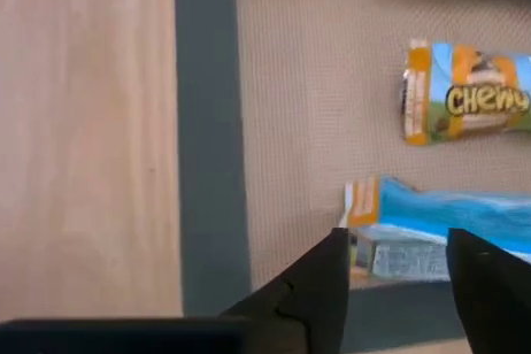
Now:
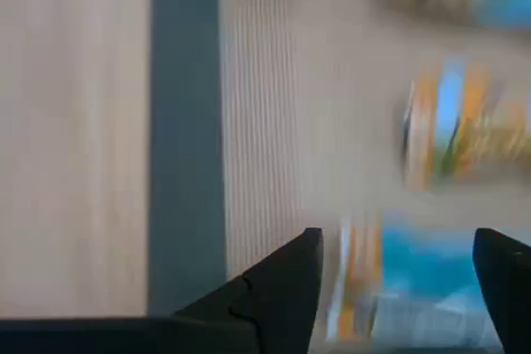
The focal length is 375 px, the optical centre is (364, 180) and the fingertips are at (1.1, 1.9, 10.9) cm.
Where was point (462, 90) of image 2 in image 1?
[454, 56]
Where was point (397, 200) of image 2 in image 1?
[396, 158]
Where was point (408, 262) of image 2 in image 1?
[404, 210]
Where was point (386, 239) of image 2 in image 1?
[384, 191]
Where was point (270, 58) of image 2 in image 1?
[282, 34]
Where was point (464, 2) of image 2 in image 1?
out of view
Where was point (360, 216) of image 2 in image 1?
[362, 177]
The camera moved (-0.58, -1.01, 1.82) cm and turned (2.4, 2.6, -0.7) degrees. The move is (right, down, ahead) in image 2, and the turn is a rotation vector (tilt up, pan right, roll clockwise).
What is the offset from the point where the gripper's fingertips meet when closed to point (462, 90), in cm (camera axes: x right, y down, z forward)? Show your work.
In image 1: (454, 56)
Lens distortion: small
Without the rotation = (454, 56) rotated by (-2.4, -2.6, 0.7) degrees = (437, 75)
Disparity in x = 437 - 462 = -25 px
Pixels from centre = 437 - 364 = 73 px
Depth = (focal length * move right - pixels from centre * move ahead) / disparity = (375 * (-0.58) - 73 * 1.82) / (-25) = (-217.5 - 132.86) / (-25) = -350.36 / (-25) = 14.0 cm
Right of the camera = (x - centre x) * depth / focal length = (462 - 364) * 14.0 / 375 = 3.7 cm
Down from the camera = (y - centre y) * depth / focal length = (90 - 180) * 14.0 / 375 = -3.4 cm
From the fingertips = (right, down, depth) - fingertips = (3.7, -3.4, 14.0) - (1.1, 1.9, 10.9) = (2.6, -5.3, 3.1) cm
Between the fingers? no
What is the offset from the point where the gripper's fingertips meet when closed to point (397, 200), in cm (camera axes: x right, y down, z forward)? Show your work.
In image 1: (396, 158)
Lens distortion: small
Without the rotation = (396, 158) rotated by (-2.4, -2.6, 0.7) degrees = (379, 174)
Disparity in y = 174 - 200 = -26 px
Pixels from centre = 174 - 180 = -6 px
Depth = (focal length * move down - pixels from centre * move ahead) / disparity = (375 * (-1.01) - (-6) * 1.82) / (-26) = (-378.75 - (-10.92)) / (-26) = -367.83 / (-26) = 14.1 cm
Right of the camera = (x - centre x) * depth / focal length = (397 - 364) * 14.1 / 375 = 1.2 cm
Down from the camera = (y - centre y) * depth / focal length = (200 - 180) * 14.1 / 375 = 0.8 cm
From the fingertips = (right, down, depth) - fingertips = (1.2, 0.8, 14.1) - (1.1, 1.9, 10.9) = (0.1, -1.1, 3.2) cm
Between the fingers? no
